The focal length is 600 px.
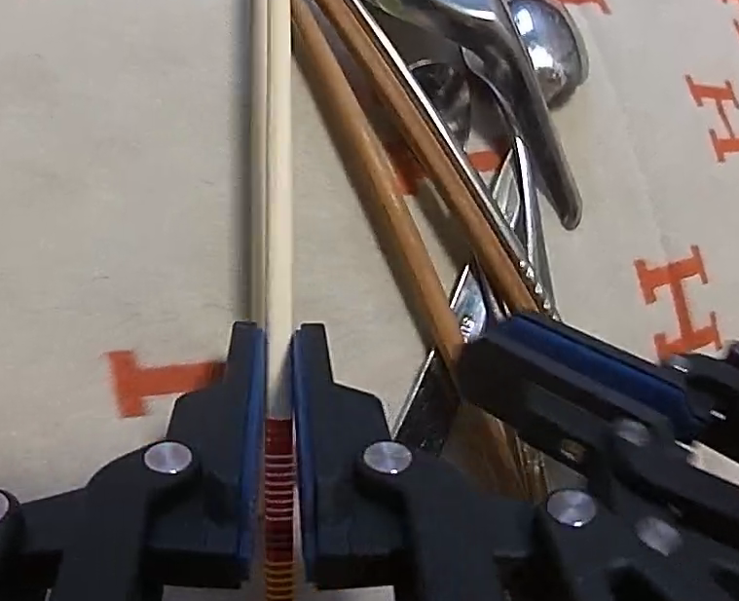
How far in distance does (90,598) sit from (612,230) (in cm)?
19.6

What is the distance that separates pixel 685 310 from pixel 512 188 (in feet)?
0.309

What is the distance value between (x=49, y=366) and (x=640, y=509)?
0.417 ft

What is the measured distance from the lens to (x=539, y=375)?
130 mm

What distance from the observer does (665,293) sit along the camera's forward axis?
0.208 meters

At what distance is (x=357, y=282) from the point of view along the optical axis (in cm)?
16.1

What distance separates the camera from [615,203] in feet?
0.676

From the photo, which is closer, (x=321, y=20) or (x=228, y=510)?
(x=228, y=510)

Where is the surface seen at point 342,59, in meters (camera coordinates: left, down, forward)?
(0.007, -0.072, 0.170)

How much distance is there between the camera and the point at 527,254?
0.175 metres

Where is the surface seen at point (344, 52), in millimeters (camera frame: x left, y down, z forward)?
(7, -75, 171)

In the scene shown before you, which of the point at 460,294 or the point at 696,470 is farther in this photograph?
the point at 460,294

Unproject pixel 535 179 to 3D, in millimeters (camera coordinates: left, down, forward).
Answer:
(-54, -37, 186)

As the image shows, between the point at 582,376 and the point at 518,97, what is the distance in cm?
8.9

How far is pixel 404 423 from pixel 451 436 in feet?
0.049

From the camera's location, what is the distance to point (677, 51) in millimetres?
247

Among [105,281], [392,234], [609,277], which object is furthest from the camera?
[609,277]

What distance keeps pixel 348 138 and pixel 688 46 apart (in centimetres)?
20.7

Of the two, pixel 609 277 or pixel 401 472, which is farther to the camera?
pixel 609 277

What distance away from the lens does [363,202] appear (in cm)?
16.6

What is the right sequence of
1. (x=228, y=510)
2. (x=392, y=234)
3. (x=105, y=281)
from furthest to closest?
1. (x=392, y=234)
2. (x=105, y=281)
3. (x=228, y=510)

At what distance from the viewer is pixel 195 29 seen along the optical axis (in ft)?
0.506

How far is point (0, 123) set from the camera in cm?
12.9
